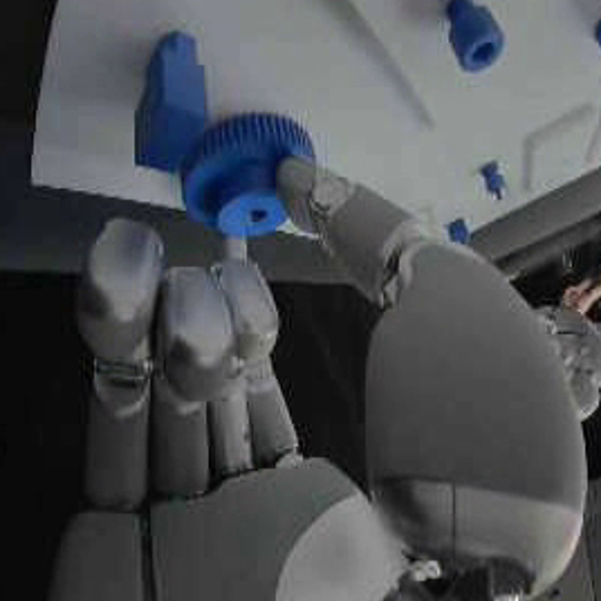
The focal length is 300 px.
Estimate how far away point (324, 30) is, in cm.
8.1
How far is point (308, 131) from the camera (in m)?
0.123
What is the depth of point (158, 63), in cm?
6.6
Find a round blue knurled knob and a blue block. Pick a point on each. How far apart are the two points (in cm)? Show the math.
Round blue knurled knob: at (478, 37), depth ≈ 5.7 cm
Blue block: at (171, 115), depth ≈ 6.3 cm
Gap across the image ≈ 7.5 cm
Depth gap = 6.3 - 5.7 = 0.6 cm
Distance = √(gap across the image² + depth gap²) = √(7.5² + 0.6²) = 7.5 cm
